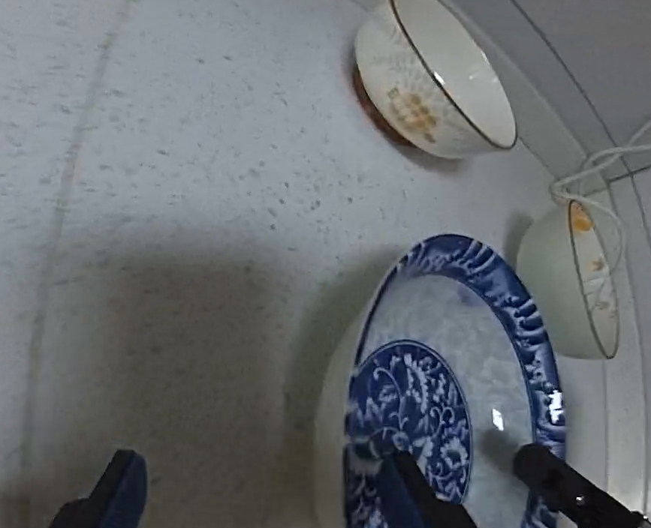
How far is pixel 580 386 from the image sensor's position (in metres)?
0.42

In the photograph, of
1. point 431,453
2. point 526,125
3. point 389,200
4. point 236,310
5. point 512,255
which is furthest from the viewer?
point 526,125

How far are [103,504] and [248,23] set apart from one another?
10.02 inches

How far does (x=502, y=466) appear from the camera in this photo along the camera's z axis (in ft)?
0.79

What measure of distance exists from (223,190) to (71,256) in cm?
7.4

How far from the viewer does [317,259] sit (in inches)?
8.73

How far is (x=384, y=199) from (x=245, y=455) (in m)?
0.17

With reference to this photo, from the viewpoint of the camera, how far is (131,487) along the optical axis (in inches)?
3.61

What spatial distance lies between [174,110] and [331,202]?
0.304 ft

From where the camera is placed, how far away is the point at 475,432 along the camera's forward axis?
0.24 meters

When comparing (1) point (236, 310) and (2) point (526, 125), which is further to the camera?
(2) point (526, 125)

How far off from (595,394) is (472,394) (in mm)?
316

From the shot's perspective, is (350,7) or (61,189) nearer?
(61,189)

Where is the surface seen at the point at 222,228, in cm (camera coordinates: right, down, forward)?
(-4.2, -1.5, 18.9)

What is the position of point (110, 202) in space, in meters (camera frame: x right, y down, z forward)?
(-0.079, -0.025, 0.157)

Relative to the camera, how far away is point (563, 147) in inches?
20.21

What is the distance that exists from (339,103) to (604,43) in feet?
1.01

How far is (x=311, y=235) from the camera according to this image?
0.22 metres

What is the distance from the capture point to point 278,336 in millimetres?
192

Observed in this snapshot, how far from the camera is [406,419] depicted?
0.21 m

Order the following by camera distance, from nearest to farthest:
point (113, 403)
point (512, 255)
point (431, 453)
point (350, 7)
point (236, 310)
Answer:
point (113, 403) < point (236, 310) < point (431, 453) < point (350, 7) < point (512, 255)

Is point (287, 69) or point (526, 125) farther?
point (526, 125)

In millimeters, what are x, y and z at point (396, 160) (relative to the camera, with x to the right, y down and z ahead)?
(47, -69, 298)
